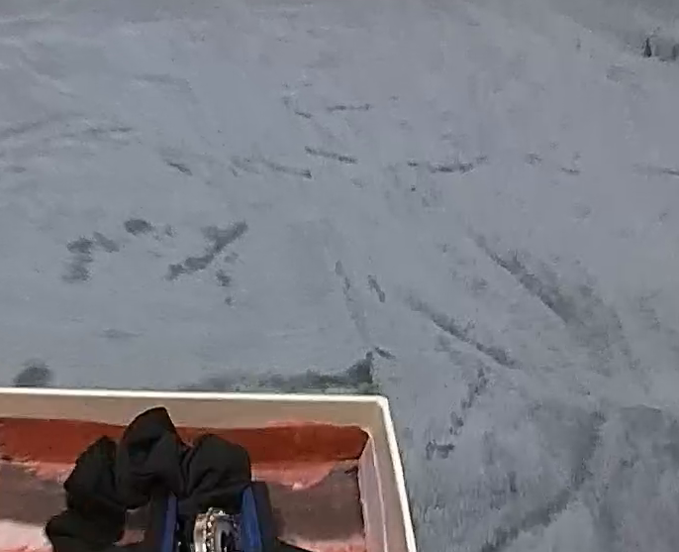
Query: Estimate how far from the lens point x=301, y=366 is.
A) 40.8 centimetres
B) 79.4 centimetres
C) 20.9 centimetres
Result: C) 20.9 centimetres
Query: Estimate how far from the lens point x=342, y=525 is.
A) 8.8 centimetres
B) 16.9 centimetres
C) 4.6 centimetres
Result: B) 16.9 centimetres
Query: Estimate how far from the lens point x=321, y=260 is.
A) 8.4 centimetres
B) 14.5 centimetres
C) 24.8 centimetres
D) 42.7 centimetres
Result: C) 24.8 centimetres
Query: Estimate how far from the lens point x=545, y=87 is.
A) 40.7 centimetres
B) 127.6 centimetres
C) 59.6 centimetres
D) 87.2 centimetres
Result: A) 40.7 centimetres
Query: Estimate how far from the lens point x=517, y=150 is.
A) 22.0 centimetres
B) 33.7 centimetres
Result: B) 33.7 centimetres
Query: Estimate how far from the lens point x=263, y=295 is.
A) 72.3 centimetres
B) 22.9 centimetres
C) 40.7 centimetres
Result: B) 22.9 centimetres
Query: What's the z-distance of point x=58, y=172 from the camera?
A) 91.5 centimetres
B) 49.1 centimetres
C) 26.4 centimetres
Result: C) 26.4 centimetres
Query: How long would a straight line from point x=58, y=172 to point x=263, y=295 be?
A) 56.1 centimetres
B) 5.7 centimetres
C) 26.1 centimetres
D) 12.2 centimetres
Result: D) 12.2 centimetres
